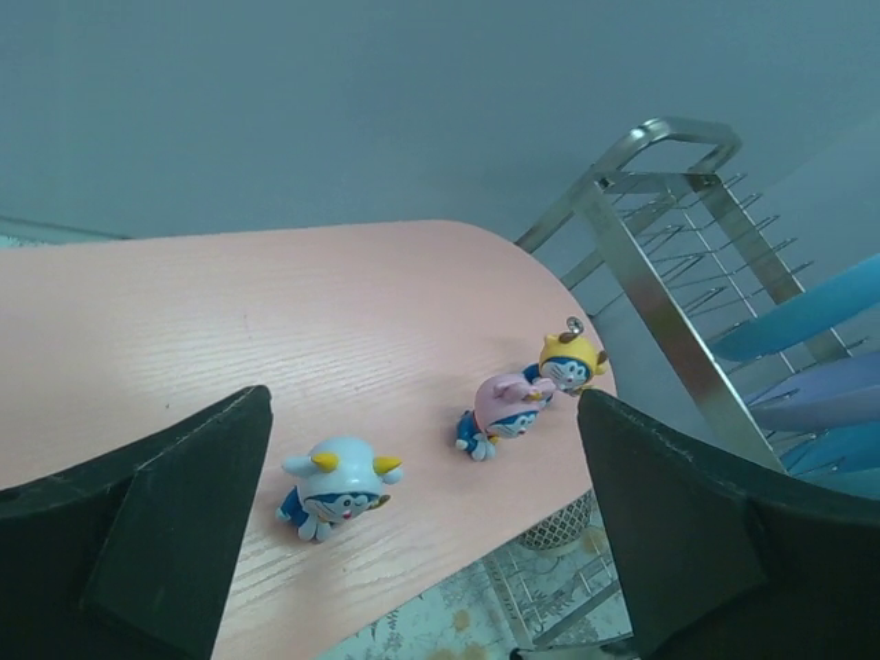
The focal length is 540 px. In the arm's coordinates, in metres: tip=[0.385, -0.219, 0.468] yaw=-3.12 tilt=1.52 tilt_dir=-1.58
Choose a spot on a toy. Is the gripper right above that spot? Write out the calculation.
Toy: at (344, 477)
Spot straight below the gripper: (357, 456)
Error right in the image: about -0.004 m
Error up in the image: about -0.008 m
Image right, in the arm's axes = (cos(yaw), sin(yaw)) = (cos(-3.12), sin(-3.12)) = (-1.000, -0.022)
Image up, in the arm's axes = (-sin(yaw), cos(yaw)) = (0.022, -1.000)
Move = error right * image right + error up * image up = -0.004 * (-1.000, -0.022) + (-0.008) * (0.022, -1.000) = (0.004, 0.008) m
Target = tip + move = (0.385, -0.219) + (0.004, 0.008) = (0.389, -0.211) m
Distance to move = sqrt(0.004^2 + 0.008^2) = 0.009 m
Lined up (within 0.02 m)? 0.009 < 0.02, so yes
